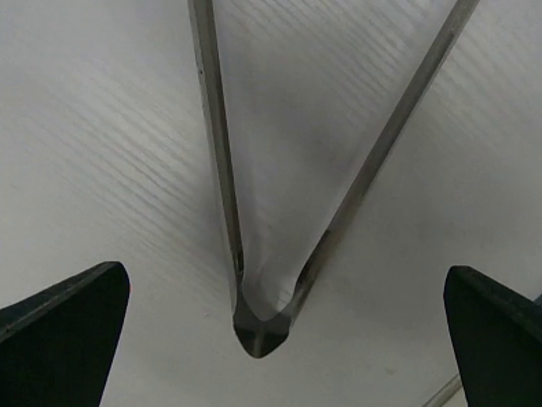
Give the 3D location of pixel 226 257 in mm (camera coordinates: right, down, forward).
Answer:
(-16, 20, 200)

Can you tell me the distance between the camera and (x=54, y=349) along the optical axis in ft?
0.365

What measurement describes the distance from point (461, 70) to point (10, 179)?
0.534ft

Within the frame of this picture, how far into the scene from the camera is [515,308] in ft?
0.341

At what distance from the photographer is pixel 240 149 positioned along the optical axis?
188mm

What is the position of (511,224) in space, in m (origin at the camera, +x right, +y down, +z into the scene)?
(0.086, 0.008, 0.186)

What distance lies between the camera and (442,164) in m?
0.183

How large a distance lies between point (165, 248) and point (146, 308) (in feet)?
0.088

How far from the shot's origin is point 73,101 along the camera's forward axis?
19.0cm

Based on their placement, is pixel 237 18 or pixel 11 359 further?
pixel 237 18

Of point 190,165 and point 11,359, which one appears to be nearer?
point 11,359

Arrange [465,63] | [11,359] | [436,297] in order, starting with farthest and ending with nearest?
[436,297]
[465,63]
[11,359]

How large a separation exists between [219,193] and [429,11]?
0.305 feet

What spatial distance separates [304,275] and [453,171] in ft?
0.214

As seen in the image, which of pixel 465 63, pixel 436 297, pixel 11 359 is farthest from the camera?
pixel 436 297

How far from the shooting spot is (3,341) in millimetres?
94

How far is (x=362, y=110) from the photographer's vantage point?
181mm

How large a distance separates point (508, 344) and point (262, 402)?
0.136 metres

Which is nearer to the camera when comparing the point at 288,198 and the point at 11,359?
the point at 11,359

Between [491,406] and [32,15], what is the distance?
17.9 centimetres

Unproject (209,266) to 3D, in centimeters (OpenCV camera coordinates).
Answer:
(-2.2, 2.3, 20.2)

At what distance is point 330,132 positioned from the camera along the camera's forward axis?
18.4 centimetres

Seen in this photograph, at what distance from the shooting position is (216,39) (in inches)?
7.05
